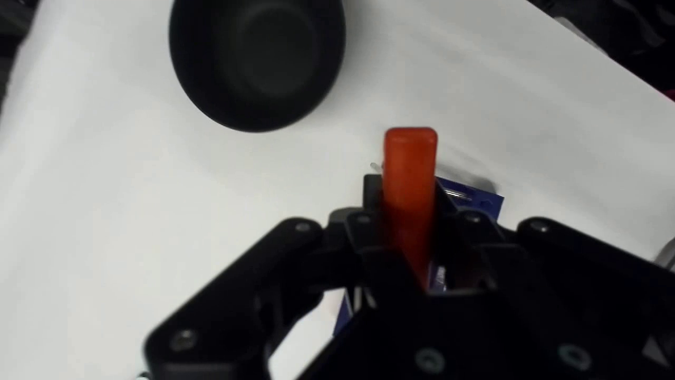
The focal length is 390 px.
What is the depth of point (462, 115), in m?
0.433
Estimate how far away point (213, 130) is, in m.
0.489
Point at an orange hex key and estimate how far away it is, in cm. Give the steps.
Location: (408, 178)
Edges: (383, 205), (433, 208)
Apparent size = √((433 − 383)² + (208 − 205)²) = 50 px
Physical size ≈ 1.9 cm
Distance from the camera = focal length × physical size ÷ apparent size = 390 × 1.9 ÷ 50 = 14.8 cm
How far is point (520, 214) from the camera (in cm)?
42.3
